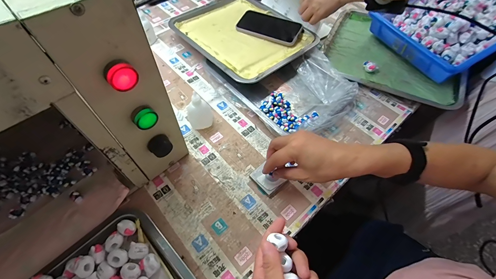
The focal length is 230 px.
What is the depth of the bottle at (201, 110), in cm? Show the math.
Endpoints: (193, 91), (207, 128)
Real span ≈ 7.3 cm
Apparent span = √((207 − 193)² + (128 − 91)²) = 40 px
Distance = focal length × real span / apparent span = 230 × 7.3 / 40 = 42.0 cm
